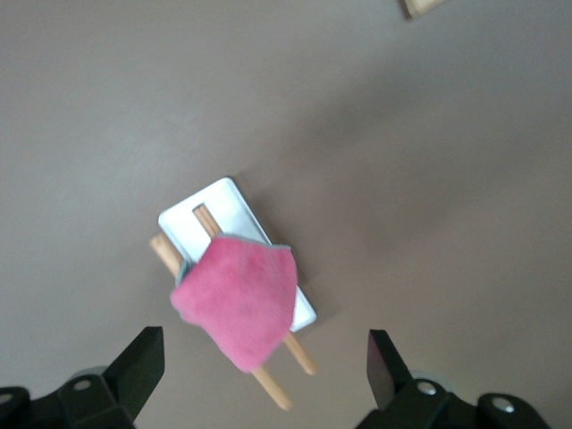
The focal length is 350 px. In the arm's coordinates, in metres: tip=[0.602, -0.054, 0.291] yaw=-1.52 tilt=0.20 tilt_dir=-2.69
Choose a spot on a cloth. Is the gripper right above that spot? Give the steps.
Cloth: pixel (240, 299)
Where the gripper would land: (262, 205)
Error right in the image ~ -0.024 m
Error up in the image ~ -0.065 m
Image right, in the arm's axes = (cos(yaw), sin(yaw)) = (cos(-1.52), sin(-1.52)) = (0.051, -0.999)
Image up, in the arm's axes = (-sin(yaw), cos(yaw)) = (0.999, 0.051)
Move = error right * image right + error up * image up = -0.024 * (0.051, -0.999) + (-0.065) * (0.999, 0.051) = (-0.066, 0.021) m
Goal = tip + move = (0.602, -0.054) + (-0.066, 0.021) = (0.536, -0.033) m
Length of the move = sqrt((-0.066)**2 + 0.021**2) = 0.069 m
Lined up (within 0.02 m)? 0.069 >= 0.02, so no
